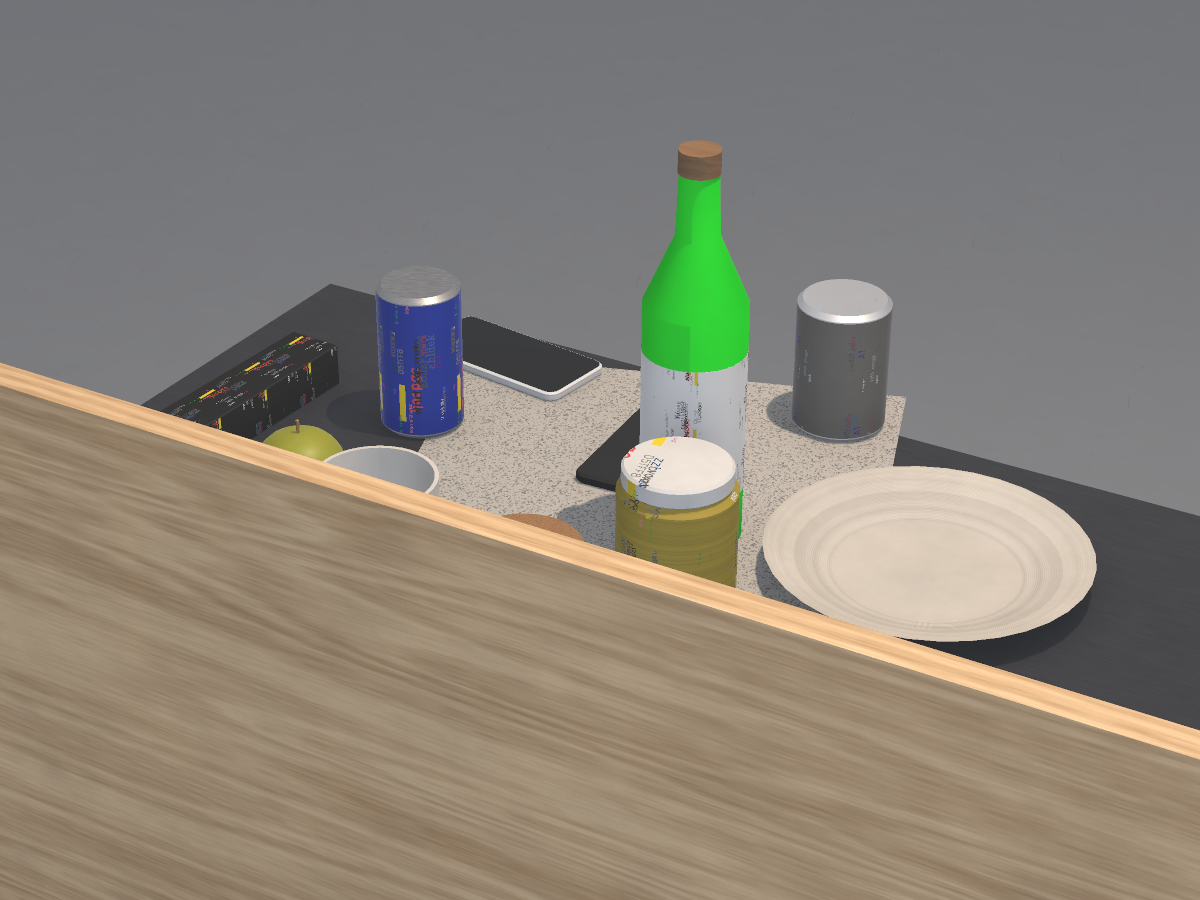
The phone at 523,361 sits 200 cm from the camera.
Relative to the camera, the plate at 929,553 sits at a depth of 175 cm.
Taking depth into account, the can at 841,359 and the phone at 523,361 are 29 cm apart.
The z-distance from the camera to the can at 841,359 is 186 cm.
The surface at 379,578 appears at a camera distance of 122 cm.
